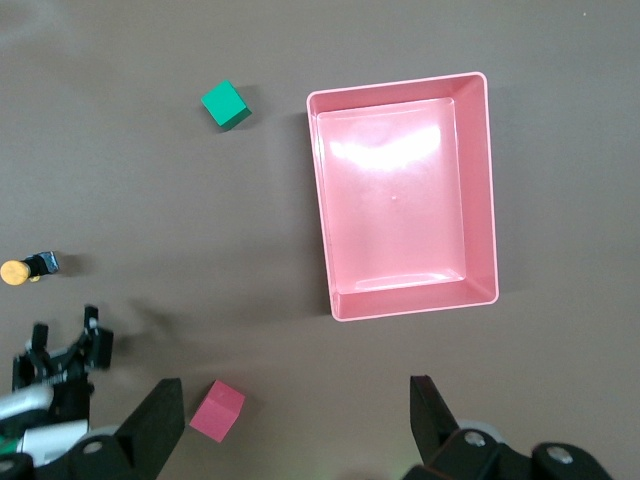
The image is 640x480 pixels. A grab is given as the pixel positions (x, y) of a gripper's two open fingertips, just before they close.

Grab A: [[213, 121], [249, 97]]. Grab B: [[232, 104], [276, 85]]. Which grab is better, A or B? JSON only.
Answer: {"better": "A", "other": "finger_hits_object"}

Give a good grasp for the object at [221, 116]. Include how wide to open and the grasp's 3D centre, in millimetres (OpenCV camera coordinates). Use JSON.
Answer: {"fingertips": [[210, 119], [247, 92]], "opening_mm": 71, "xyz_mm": [-142, -206, 588]}

